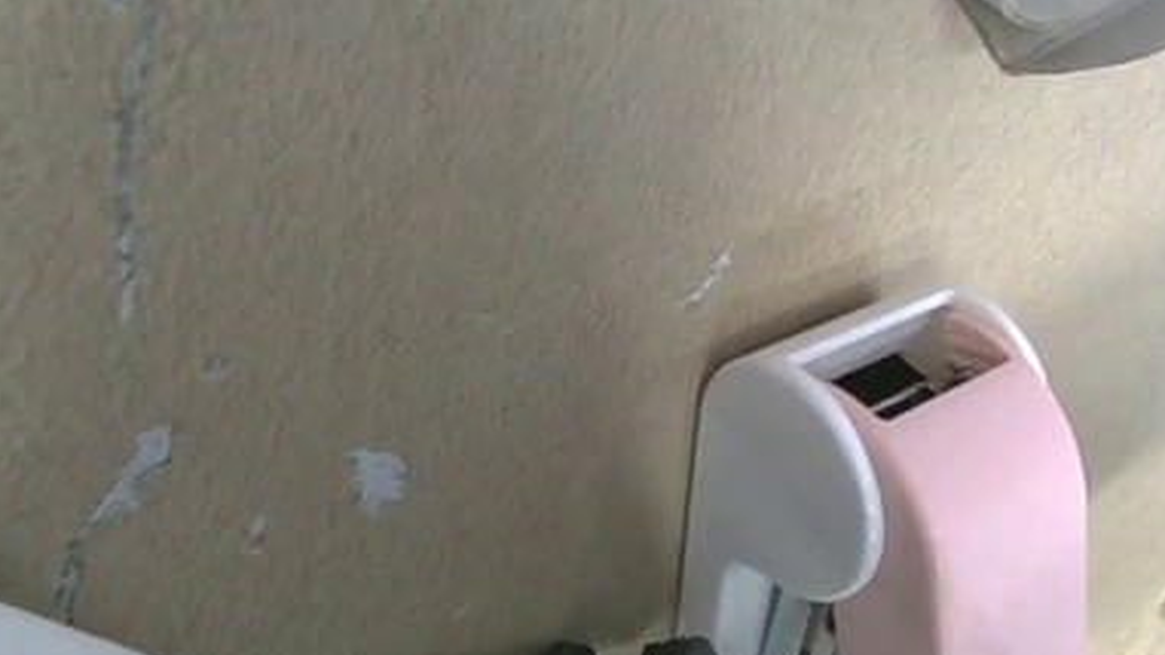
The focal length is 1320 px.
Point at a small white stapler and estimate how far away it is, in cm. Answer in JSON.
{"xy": [888, 521], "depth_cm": 12.2}
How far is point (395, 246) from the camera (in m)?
0.102
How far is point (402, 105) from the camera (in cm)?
9.6
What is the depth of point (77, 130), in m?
0.082
